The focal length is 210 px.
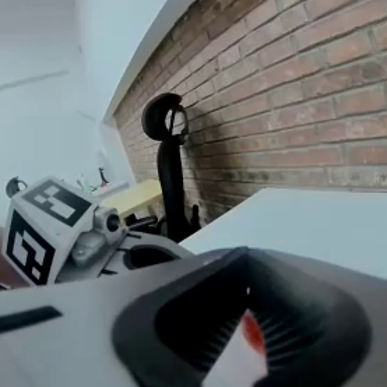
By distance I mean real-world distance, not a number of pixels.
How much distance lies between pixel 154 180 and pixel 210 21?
4.141 feet

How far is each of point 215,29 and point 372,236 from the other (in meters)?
0.710

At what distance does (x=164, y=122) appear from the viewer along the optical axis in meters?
0.732

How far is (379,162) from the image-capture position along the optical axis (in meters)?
0.327

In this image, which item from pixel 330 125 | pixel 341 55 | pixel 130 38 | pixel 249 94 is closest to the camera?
pixel 341 55

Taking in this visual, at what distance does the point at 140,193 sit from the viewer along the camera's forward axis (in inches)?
54.94

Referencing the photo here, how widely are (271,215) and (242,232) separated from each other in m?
0.086

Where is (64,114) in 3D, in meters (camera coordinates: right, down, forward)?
(-1.365, -0.740, 2.059)

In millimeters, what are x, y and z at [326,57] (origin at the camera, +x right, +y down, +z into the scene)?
(267, -283, 322)

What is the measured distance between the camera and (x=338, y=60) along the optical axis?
302 mm

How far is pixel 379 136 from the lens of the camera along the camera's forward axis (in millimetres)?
303

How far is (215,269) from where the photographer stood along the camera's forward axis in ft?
0.321

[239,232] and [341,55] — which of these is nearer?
[341,55]

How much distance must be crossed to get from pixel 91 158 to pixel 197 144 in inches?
66.71

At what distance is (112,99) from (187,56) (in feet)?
3.075

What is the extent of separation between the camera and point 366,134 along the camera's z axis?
1.067ft

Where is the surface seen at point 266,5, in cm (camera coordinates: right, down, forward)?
(15.1, -46.5, 37.2)

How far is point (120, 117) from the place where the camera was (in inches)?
77.02

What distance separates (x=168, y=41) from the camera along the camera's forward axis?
80.4cm

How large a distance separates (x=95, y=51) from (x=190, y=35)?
47.25 inches

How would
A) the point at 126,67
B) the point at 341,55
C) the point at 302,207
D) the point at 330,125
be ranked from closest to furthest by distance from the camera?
1. the point at 341,55
2. the point at 330,125
3. the point at 302,207
4. the point at 126,67

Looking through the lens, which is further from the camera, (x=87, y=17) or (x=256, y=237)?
(x=87, y=17)

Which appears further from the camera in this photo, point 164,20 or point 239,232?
point 164,20
